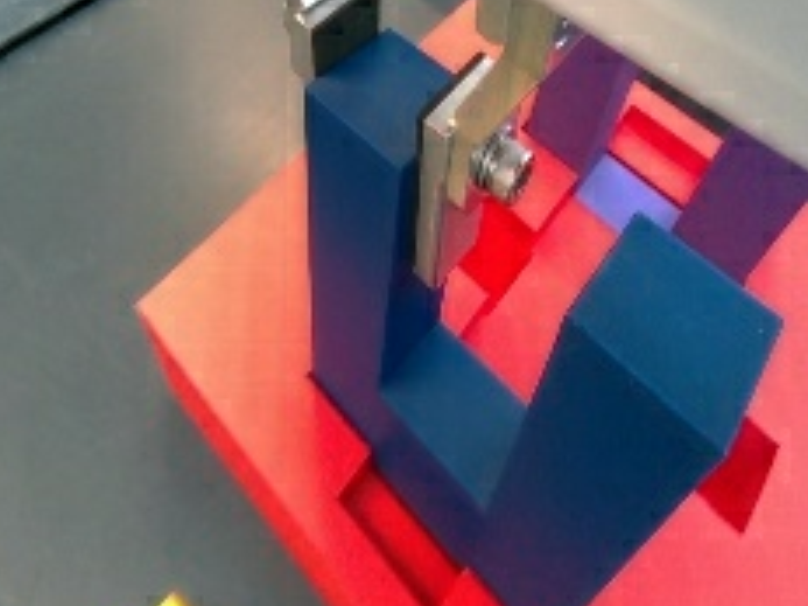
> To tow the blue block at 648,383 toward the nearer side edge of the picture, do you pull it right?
yes
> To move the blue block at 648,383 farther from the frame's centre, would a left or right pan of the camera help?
left
